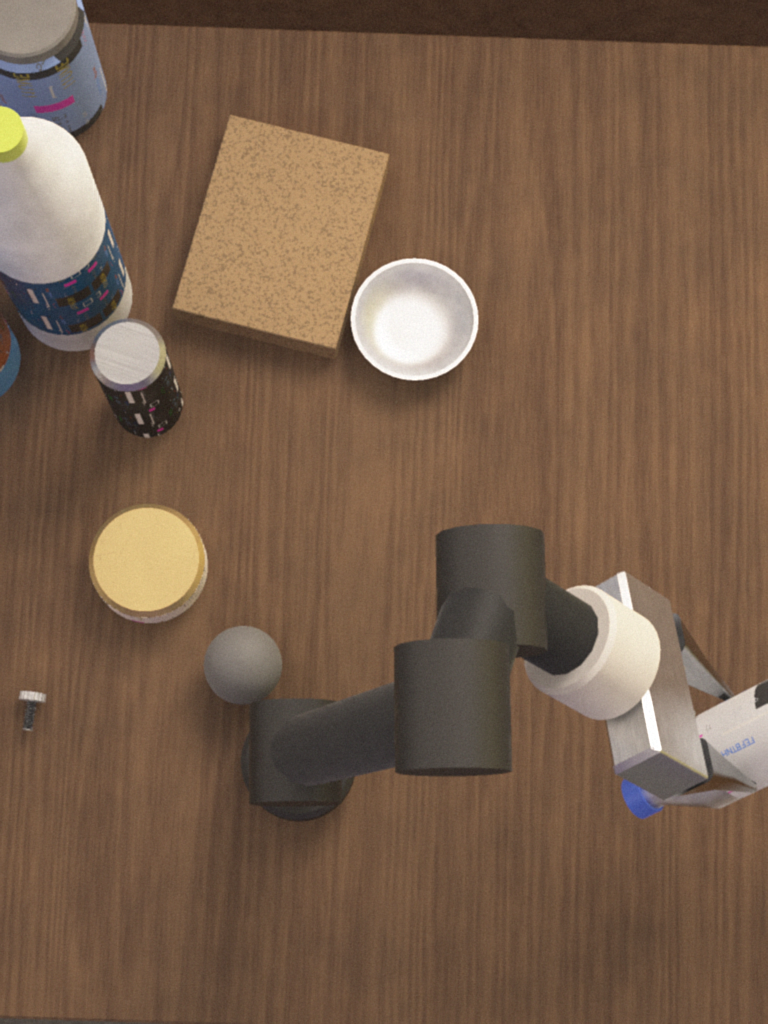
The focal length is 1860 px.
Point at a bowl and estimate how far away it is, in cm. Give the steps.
Location: (414, 319)
Endpoints: (351, 319), (477, 319)
Apparent span = 477 - 351 = 126 px
True span ~ 9.6 cm
Depth = focal length * true span / apparent span = 1860 * 9.6 / 126 = 141.7 cm
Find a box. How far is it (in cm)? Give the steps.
Location: (281, 237)
Endpoints: (252, 338), (309, 134)
Apparent span = sqrt((309 - 252)**2 + (338 - 134)**2) = 212 px
True span ~ 16.7 cm
Depth = focal length * true span / apparent span = 1860 * 16.7 / 212 = 146.5 cm
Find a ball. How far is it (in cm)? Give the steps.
Location: (243, 665)
Endpoints: (215, 692), (270, 637)
Apparent span = sqrt((270 - 215)**2 + (692 - 637)**2) = 78 px
True span ~ 5.6 cm
Depth = focal length * true span / apparent span = 1860 * 5.6 / 78 = 133.5 cm
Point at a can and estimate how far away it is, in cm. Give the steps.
Location: (137, 377)
Endpoints: (105, 393), (170, 361)
Apparent span = sqrt((170 - 105)**2 + (393 - 361)**2) = 72 px
True span ~ 5.1 cm
Depth = focal length * true span / apparent span = 1860 * 5.1 / 72 = 131.8 cm
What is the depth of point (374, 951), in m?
1.332
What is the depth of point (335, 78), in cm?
147.7
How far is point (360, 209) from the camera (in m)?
1.424
